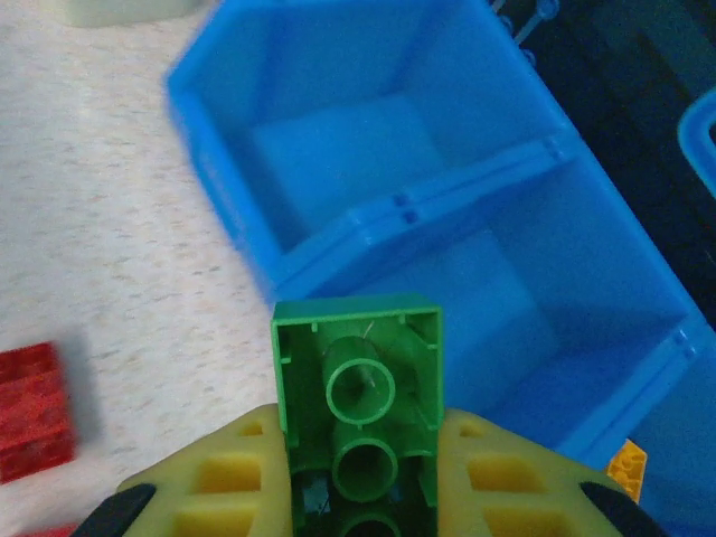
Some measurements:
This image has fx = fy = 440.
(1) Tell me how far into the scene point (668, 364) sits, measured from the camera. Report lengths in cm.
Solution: I'd say 26.4 centimeters.
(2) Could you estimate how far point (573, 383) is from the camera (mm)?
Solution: The camera is 289 millimeters from point (573, 383).
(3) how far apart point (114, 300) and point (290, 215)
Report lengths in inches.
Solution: Just about 5.1 inches.
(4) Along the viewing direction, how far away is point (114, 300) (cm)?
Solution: Approximately 26.7 centimeters.
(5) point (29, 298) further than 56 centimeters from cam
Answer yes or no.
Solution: no
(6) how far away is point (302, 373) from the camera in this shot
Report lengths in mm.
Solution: Point (302, 373) sits about 83 millimeters away.
